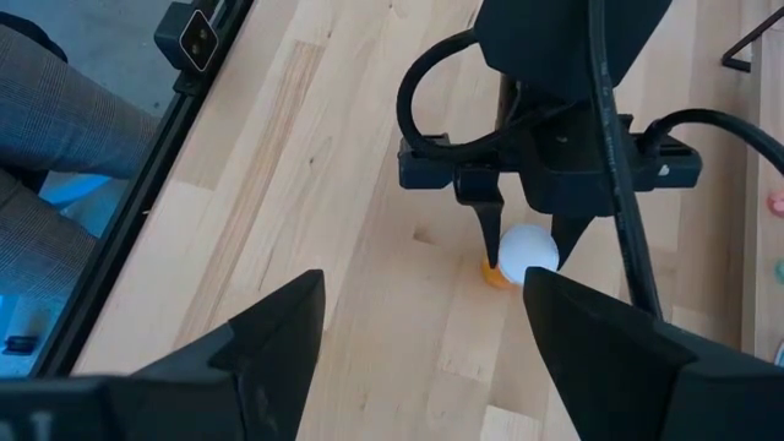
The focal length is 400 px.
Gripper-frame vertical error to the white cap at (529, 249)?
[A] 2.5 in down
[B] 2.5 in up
A
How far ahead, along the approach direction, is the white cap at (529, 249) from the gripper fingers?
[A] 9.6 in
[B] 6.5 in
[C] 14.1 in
B
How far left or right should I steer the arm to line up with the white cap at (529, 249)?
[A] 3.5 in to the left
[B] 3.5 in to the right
B
